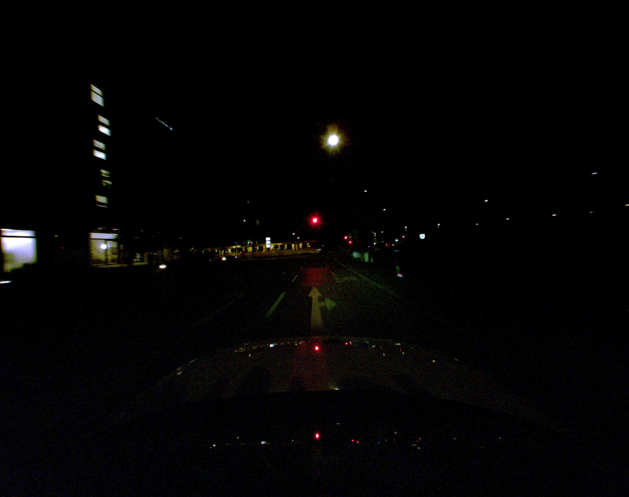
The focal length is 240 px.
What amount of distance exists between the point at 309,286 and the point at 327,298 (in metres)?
2.47

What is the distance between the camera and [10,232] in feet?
66.9

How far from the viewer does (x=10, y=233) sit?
20430mm

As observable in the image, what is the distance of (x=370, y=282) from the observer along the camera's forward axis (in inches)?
403

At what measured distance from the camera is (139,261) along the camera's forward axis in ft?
96.0

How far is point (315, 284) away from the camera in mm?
10035

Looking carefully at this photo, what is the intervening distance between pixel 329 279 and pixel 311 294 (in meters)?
3.82

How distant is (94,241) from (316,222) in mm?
26189

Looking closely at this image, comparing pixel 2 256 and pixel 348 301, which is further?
pixel 2 256

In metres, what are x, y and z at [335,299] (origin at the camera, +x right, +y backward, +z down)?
(0.51, -7.06, 1.54)

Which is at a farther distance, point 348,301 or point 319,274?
point 319,274

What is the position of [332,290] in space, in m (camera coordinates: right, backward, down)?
(0.49, -8.52, 1.55)

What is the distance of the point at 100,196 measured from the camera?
80.8 feet

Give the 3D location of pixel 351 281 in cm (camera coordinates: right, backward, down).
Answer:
(147, -1060, 154)

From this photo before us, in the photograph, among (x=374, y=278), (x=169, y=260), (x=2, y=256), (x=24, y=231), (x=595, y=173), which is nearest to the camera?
(x=374, y=278)

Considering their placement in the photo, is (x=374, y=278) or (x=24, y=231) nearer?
(x=374, y=278)

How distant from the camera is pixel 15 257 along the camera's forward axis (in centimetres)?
1848

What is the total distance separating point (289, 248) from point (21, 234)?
131 ft

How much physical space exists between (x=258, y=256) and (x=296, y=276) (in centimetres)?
4518

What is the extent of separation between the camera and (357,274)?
1296 cm

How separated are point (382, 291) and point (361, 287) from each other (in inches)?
42.2

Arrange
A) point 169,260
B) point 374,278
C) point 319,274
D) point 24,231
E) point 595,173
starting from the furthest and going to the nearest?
point 595,173 > point 169,260 > point 24,231 > point 319,274 > point 374,278

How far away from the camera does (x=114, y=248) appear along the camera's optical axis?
26.0m
